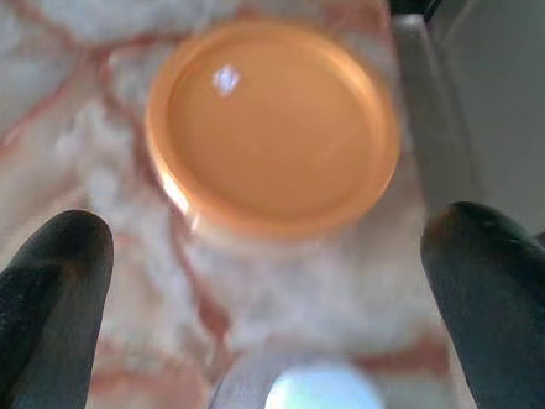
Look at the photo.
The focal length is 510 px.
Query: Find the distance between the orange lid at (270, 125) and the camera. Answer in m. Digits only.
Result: 0.259
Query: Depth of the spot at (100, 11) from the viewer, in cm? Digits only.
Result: 32.4
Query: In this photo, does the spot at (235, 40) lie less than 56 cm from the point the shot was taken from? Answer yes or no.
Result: Yes.
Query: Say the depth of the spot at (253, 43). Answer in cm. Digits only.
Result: 27.0
